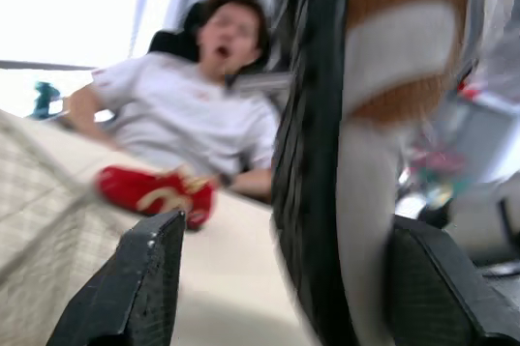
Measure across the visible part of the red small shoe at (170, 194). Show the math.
Physical span ≈ 16.6 cm
Edges: (99, 172), (212, 207)
Span in the image = √((212 - 99)² + (207 - 172)²) = 118 px
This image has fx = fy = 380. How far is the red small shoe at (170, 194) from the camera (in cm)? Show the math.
Depth = focal length · physical span / span in the image = 380 · 16.6 / 118 = 53.5 cm
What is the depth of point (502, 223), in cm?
28.6
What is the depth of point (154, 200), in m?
0.52
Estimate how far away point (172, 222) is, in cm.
8.8
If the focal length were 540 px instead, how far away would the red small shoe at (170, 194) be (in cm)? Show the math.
Depth = focal length · physical span / span in the image = 540 · 16.6 / 118 = 76.0 cm
